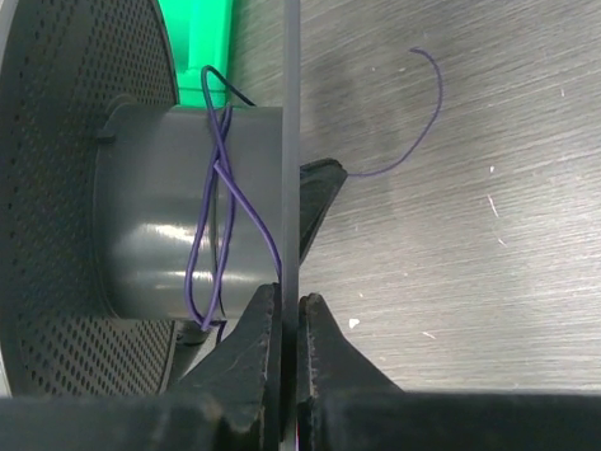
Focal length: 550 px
**Is it the surface at (x=411, y=327) or the surface at (x=181, y=182) that's closer to the camera?**
The surface at (x=181, y=182)

**How do the surface at (x=136, y=255) and the surface at (x=581, y=334) compare, which is closer to the camera?**
The surface at (x=136, y=255)

**How much distance separates the camera from the surface at (x=278, y=59)?**
42.8 centimetres

**Can you see whether the surface at (x=539, y=247) or the surface at (x=150, y=405) is farther from the camera?**
The surface at (x=539, y=247)

**Measure how far the surface at (x=278, y=59) and the surface at (x=136, y=255) are from each other.**
29.6 centimetres

**Find the distance between the surface at (x=150, y=405) and the surface at (x=411, y=327).**
41.2 centimetres

